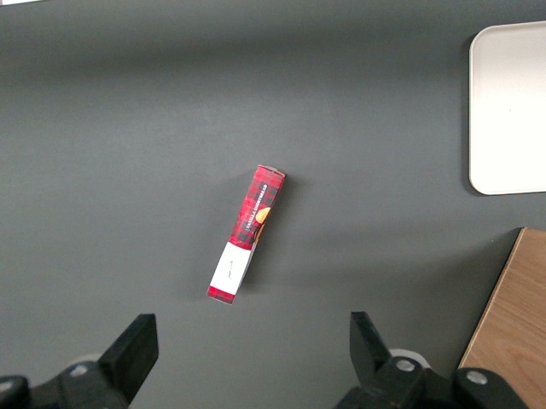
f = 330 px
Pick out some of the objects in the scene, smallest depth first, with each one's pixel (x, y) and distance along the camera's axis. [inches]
red plaid snack box: [229, 273]; 19.4 in
white plastic tray: [508, 83]; 20.6 in

